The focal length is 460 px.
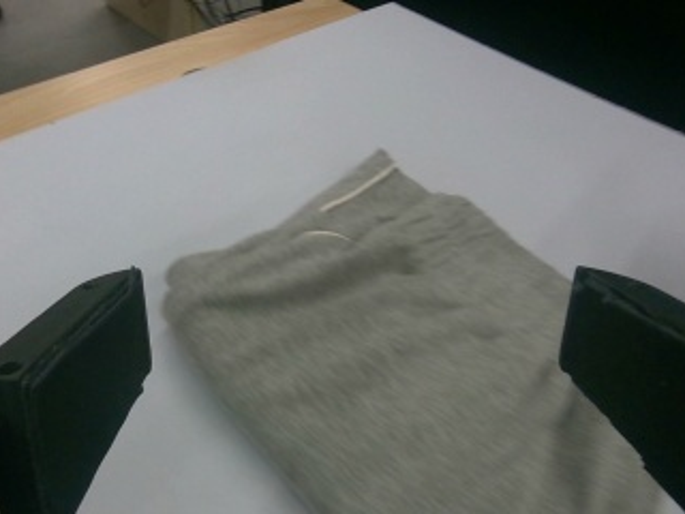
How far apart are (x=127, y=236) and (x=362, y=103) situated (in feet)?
0.742

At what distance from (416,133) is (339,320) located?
20.3 cm

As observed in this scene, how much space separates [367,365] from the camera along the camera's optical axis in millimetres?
221

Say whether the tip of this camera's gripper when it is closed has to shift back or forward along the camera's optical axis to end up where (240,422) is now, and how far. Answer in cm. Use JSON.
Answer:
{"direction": "forward", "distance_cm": 8.8}

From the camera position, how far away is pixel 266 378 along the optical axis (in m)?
0.206

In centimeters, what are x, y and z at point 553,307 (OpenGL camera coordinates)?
(12.1, -2.9, -27.5)

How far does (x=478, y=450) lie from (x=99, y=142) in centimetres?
31.0

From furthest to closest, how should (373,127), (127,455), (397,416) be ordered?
(373,127), (397,416), (127,455)

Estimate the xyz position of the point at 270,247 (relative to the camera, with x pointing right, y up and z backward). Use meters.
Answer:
(-0.040, 0.005, -0.253)

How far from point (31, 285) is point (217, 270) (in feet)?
0.338

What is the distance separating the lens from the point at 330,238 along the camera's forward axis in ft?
0.878

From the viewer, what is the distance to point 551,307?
10.84 inches

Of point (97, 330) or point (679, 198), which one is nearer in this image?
point (97, 330)

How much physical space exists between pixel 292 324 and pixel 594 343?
0.158m

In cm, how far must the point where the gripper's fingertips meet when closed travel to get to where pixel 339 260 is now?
14.2

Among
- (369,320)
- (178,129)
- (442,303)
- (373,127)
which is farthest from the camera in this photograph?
(373,127)

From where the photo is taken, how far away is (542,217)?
1.072 feet

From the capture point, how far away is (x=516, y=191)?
1.123 feet

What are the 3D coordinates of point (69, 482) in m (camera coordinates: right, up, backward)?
(-0.039, -0.032, -0.063)

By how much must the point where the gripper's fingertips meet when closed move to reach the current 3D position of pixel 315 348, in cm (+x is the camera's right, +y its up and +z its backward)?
(-1.6, -3.7, -10.7)

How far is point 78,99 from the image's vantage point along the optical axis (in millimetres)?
384

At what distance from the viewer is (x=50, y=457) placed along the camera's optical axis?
5.9 centimetres

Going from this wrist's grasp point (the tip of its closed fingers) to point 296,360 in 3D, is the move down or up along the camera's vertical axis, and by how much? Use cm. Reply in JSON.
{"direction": "down", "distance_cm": 4.2}

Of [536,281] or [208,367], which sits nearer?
[208,367]

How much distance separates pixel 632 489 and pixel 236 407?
6.94 inches

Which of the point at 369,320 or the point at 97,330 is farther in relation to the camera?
the point at 369,320

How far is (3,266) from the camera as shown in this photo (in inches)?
9.54
